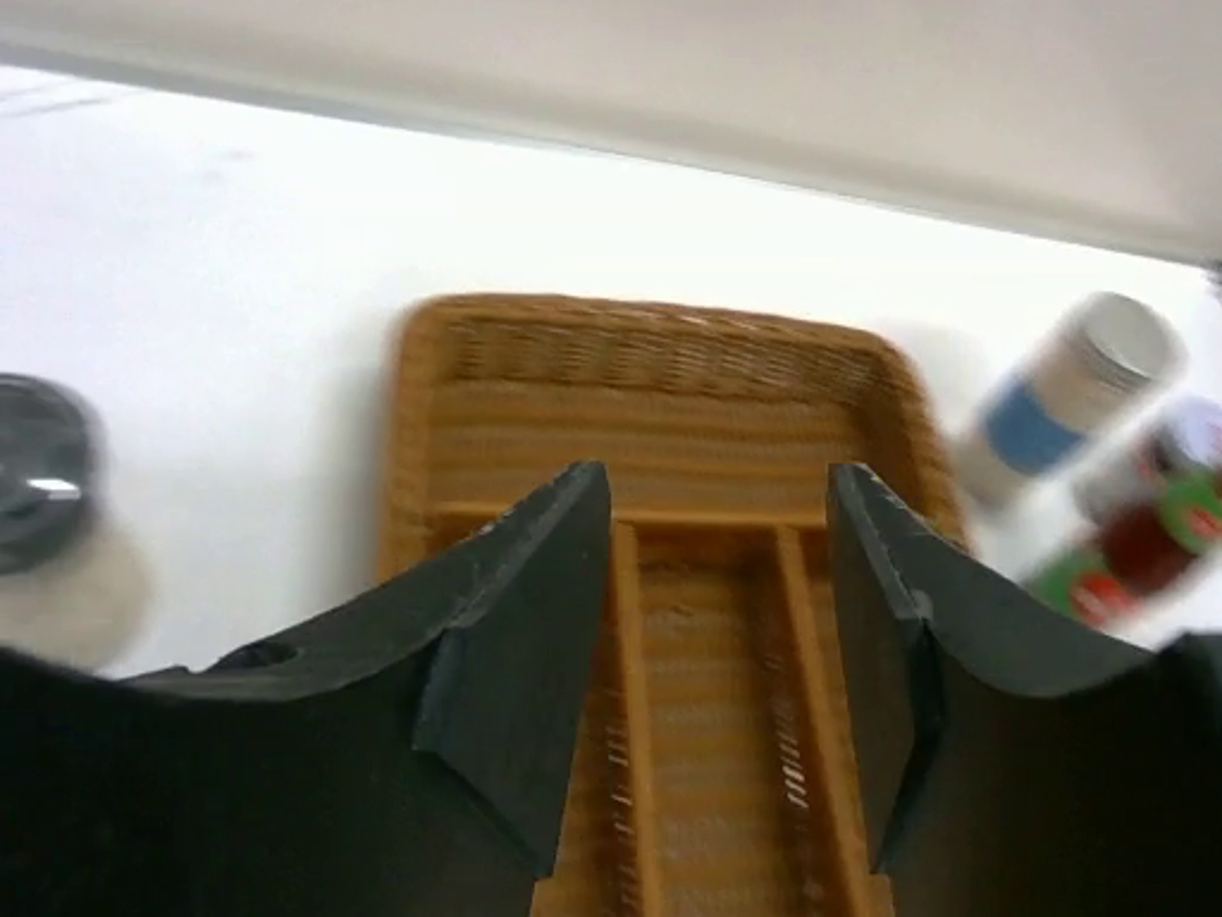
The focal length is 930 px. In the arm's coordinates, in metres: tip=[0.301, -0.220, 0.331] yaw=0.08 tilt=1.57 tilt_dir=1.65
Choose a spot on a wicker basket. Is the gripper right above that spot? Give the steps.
Wicker basket: at (710, 810)
Spot straight below the gripper: (460, 878)
Gap right in the image ≈ 0.104 m
Gap up in the image ≈ 0.034 m
Image right, in the arm's axes = (cos(yaw), sin(yaw)) = (cos(0.08), sin(0.08)) = (0.997, 0.080)
Image up, in the arm's axes = (-sin(yaw), cos(yaw)) = (-0.080, 0.997)
Move = gap right × image right + gap up × image up = 0.104 × (0.997, 0.080) + 0.034 × (-0.080, 0.997) = (0.101, 0.042) m
Goal = tip + move = (0.301, -0.220) + (0.101, 0.042) = (0.402, -0.178) m
Distance to move = √(0.101² + 0.042²) = 0.109 m
Lined up (within 0.02 m)? 0.109 ≥ 0.02, so no
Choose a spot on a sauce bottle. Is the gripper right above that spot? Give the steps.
Sauce bottle: at (1156, 540)
Spot straight below the gripper: (460, 878)
Gap right in the image ≈ 0.298 m
Gap up in the image ≈ 0.150 m
Image right, in the arm's axes = (cos(yaw), sin(yaw)) = (cos(0.08), sin(0.08)) = (0.997, 0.080)
Image up, in the arm's axes = (-sin(yaw), cos(yaw)) = (-0.080, 0.997)
Move = gap right × image right + gap up × image up = 0.298 × (0.997, 0.080) + 0.150 × (-0.080, 0.997) = (0.285, 0.173) m
Goal = tip + move = (0.301, -0.220) + (0.285, 0.173) = (0.586, -0.047) m
Distance to move = √(0.285² + 0.173²) = 0.333 m
Lined up (within 0.02 m)? 0.333 ≥ 0.02, so no
